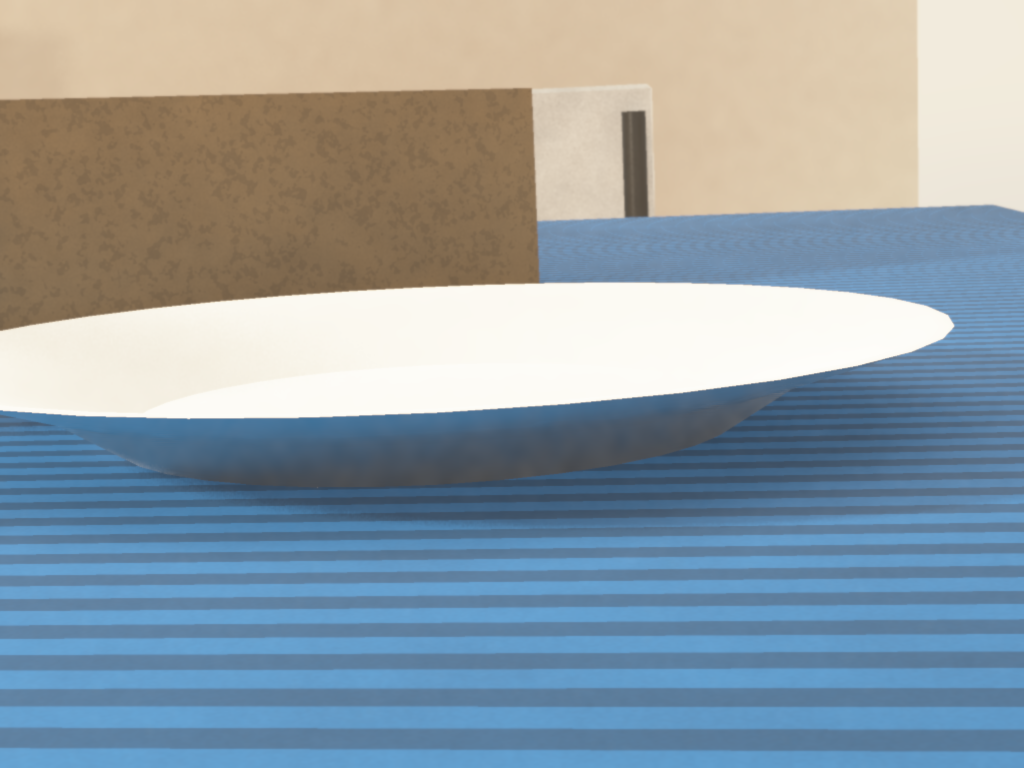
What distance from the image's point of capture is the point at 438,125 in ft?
1.903

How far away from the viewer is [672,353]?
0.367 m

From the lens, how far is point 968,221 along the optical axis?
940 mm

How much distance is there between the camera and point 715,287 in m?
0.398

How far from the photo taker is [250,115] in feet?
1.784

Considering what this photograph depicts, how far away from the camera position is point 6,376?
325mm

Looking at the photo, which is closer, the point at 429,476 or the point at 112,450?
the point at 429,476

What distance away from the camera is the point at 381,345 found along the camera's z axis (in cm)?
39.5

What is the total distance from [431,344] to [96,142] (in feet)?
0.588

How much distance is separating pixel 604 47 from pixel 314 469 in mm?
4824

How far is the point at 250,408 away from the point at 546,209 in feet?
5.166

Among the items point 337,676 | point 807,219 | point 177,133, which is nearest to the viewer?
point 337,676

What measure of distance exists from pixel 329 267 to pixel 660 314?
201 mm

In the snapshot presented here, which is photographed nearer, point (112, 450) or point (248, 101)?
point (112, 450)

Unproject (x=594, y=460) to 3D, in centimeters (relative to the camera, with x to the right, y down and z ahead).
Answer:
(1.4, 1.3, 27.3)

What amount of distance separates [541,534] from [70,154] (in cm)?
33.0

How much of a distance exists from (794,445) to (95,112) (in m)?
0.307

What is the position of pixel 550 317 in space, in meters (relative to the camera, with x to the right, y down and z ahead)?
(0.009, -0.016, 0.403)

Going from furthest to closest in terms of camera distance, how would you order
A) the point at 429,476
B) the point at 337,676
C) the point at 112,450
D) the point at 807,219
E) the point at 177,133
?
the point at 807,219 > the point at 177,133 > the point at 112,450 > the point at 429,476 > the point at 337,676

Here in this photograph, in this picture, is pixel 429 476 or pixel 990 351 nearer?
pixel 429 476

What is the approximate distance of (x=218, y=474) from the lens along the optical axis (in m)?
0.275

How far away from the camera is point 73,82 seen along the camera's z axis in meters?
4.024

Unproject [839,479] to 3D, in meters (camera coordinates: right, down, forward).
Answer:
(0.052, 0.015, 0.261)
